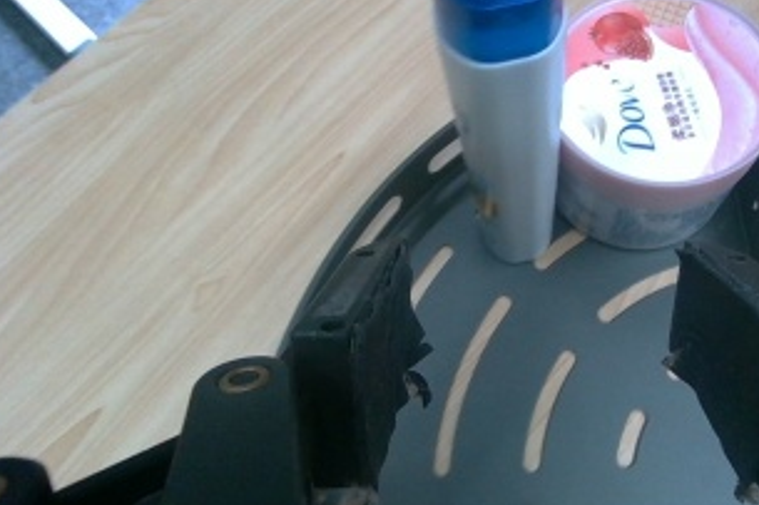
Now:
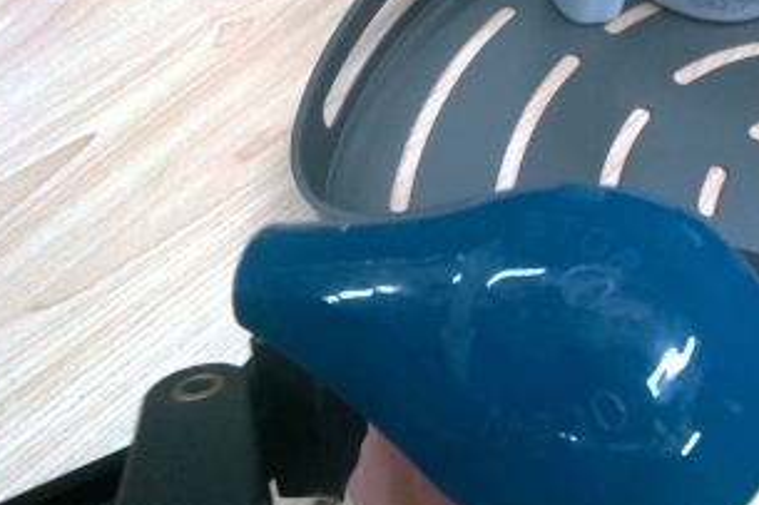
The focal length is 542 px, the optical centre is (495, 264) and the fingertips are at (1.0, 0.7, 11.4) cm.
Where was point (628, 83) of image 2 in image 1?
[555, 323]
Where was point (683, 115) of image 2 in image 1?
[606, 356]
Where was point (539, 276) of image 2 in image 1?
out of view
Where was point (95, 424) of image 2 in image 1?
out of view
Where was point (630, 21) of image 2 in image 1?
[557, 254]
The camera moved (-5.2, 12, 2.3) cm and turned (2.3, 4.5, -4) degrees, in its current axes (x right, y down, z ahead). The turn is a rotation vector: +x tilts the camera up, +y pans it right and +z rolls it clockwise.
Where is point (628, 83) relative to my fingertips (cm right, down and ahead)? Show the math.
Same point in image 1: (555, 323)
Lens distortion: small
With the camera's turn undone = (555, 323) rotated by (-2.3, -4.5, 4) degrees = (507, 347)
Parallax in y = 347 - 83 = 264 px
Pixels from centre = 347 - 264 = 83 px
Depth = (focal length * move down - pixels from centre * move ahead) / parallax = (542 * 12 - 83 * 2.3) / 264 = (6504 - 190.9) / 264 = 6313.1 / 264 = 23.9 cm
Right of the camera = (x - centre x) * depth / focal length = (628 - 495) * 23.9 / 542 = 5.9 cm
Down from the camera = (y - centre y) * depth / focal length = (83 - 264) * 23.9 / 542 = -8.0 cm
From the fingertips = (right, down, depth) - fingertips = (5.9, -8.0, 23.9) - (1.0, 0.7, 11.4) = (4.9, -8.7, 12.5) cm
If I closed now, would that point be between the fingertips? no
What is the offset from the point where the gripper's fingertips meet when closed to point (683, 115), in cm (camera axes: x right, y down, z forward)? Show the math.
Same point in image 1: (606, 356)
Lens distortion: small
With the camera's turn undone = (606, 356) rotated by (-2.3, -4.5, 4) degrees = (556, 383)
Parallax in y = 383 - 115 = 268 px
Pixels from centre = 383 - 264 = 119 px
Depth = (focal length * move down - pixels from centre * move ahead) / parallax = (542 * 12 - 119 * 2.3) / 268 = (6504 - 273.7) / 268 = 6230.3 / 268 = 23.2 cm
Right of the camera = (x - centre x) * depth / focal length = (683 - 495) * 23.2 / 542 = 8.0 cm
Down from the camera = (y - centre y) * depth / focal length = (115 - 264) * 23.2 / 542 = -6.4 cm
From the fingertips = (right, down, depth) - fingertips = (8.0, -6.4, 23.2) - (1.0, 0.7, 11.4) = (7.0, -7.1, 11.8) cm
If I closed now, would that point be between the fingertips? no
